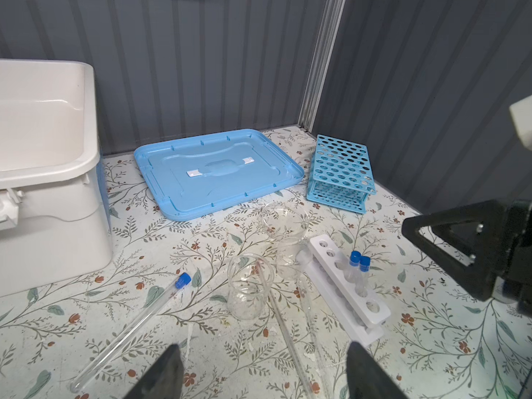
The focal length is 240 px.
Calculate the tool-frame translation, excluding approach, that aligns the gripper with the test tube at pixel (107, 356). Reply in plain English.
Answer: The alignment correction needed for the test tube at pixel (107, 356) in the gripper frame is 173 millimeters to the left and 165 millimeters down.
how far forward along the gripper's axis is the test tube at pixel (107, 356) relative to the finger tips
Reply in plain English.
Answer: The forward distance from the fingertips along the gripper's pointing direction to the test tube at pixel (107, 356) is 121 millimeters.
